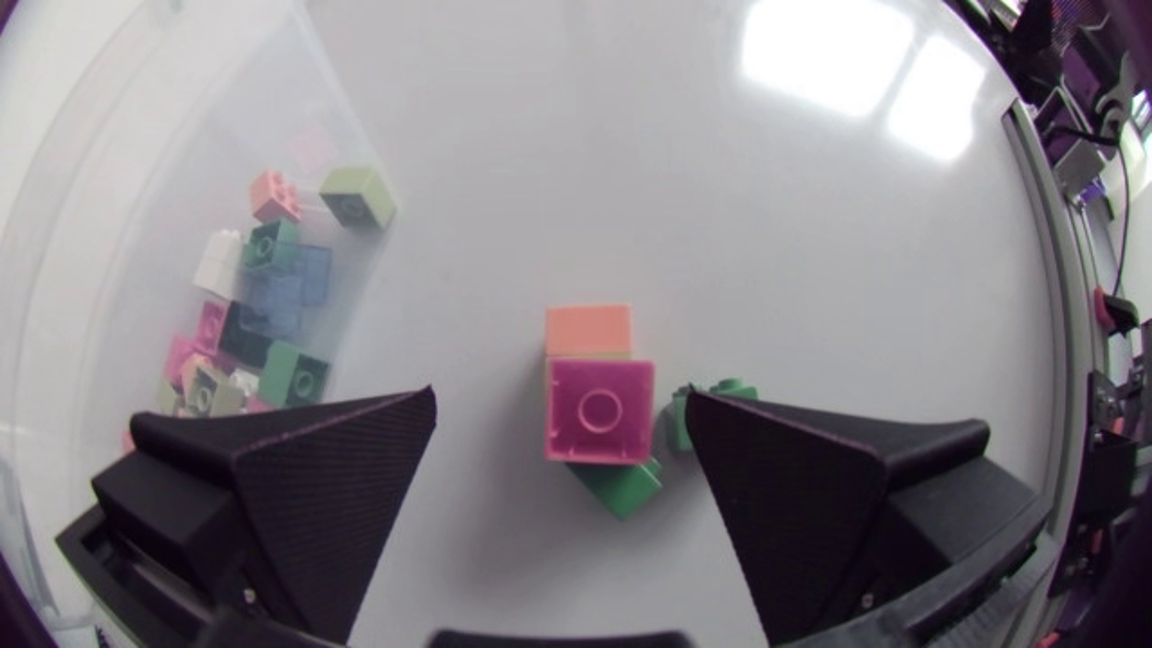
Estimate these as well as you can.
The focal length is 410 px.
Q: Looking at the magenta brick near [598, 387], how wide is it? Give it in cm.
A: 3.1 cm
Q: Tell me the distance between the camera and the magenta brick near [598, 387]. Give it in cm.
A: 11.7 cm
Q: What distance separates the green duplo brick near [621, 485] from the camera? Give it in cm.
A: 12.5 cm
